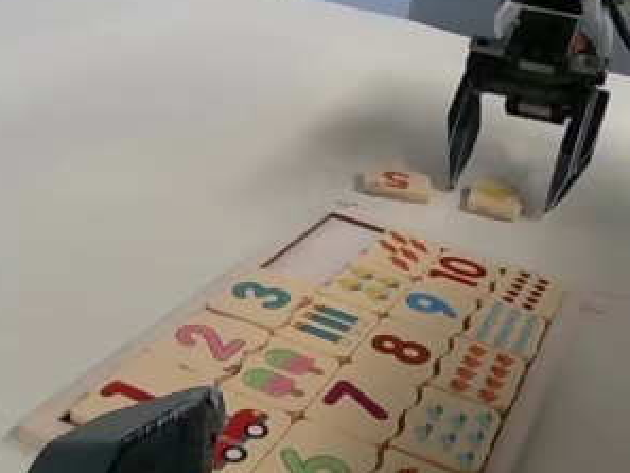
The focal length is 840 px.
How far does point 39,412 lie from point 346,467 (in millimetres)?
88

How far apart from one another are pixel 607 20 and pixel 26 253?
323 mm

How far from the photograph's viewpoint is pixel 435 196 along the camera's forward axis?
0.443 m

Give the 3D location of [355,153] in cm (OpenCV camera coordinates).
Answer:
(2.3, -4.5, 47.5)

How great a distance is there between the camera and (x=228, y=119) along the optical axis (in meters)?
0.489

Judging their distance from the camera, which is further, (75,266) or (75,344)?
(75,266)

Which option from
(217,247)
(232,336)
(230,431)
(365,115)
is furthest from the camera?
(365,115)

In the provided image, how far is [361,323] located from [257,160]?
0.162 metres

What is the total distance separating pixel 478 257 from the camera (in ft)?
1.222

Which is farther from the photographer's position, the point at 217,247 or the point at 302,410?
the point at 217,247

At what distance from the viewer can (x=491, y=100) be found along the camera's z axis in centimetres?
62.5

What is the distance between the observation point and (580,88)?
44.7cm

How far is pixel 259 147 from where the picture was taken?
46.1 cm

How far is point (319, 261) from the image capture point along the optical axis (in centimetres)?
35.0

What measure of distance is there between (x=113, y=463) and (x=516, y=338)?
0.852 ft

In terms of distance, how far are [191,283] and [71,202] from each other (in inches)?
3.12

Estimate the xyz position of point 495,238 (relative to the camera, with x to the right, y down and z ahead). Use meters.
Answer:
(0.089, 0.001, 0.406)

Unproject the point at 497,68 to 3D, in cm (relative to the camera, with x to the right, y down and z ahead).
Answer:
(10.0, -9.1, 45.8)

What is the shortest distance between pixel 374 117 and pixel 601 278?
204 millimetres

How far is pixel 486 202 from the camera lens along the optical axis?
43.3 cm

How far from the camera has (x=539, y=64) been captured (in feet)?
1.467

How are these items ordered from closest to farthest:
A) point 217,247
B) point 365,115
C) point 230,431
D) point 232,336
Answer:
1. point 230,431
2. point 232,336
3. point 217,247
4. point 365,115
